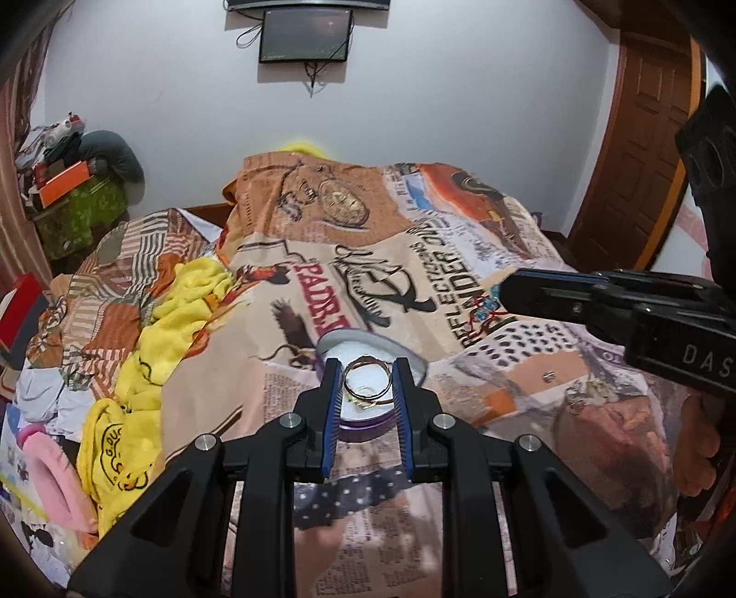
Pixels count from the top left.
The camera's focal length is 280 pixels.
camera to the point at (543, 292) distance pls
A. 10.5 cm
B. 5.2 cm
A
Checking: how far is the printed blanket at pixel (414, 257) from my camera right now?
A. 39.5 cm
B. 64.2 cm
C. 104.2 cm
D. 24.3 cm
A
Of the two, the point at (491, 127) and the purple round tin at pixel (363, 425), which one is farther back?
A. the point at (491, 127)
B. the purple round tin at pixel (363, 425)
A
